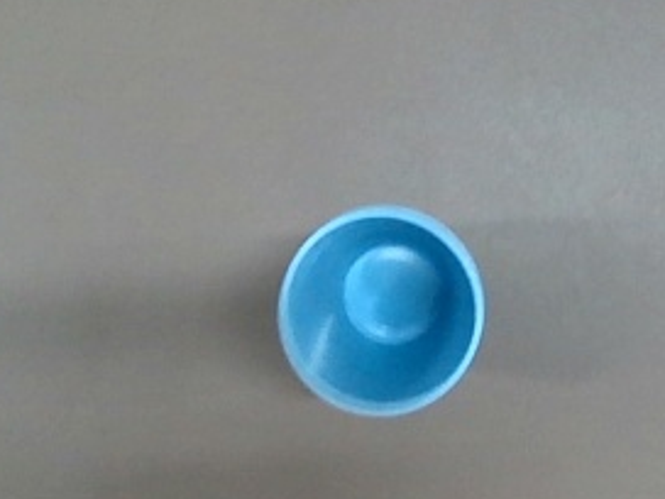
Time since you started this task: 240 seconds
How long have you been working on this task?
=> 240 seconds
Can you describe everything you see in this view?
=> A single blue cup stands upright on a plain grey surface, seen from above with its open top facing the camera. It looks empty, and soft shadows fall across the surface on either side of it.
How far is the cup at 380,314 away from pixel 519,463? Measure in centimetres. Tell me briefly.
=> It comes to 10.2 cm.
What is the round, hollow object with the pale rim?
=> It is a cup, seen from above.
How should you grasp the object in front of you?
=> Lower one finger inside the open top and one outside, then pinch the wall gently.
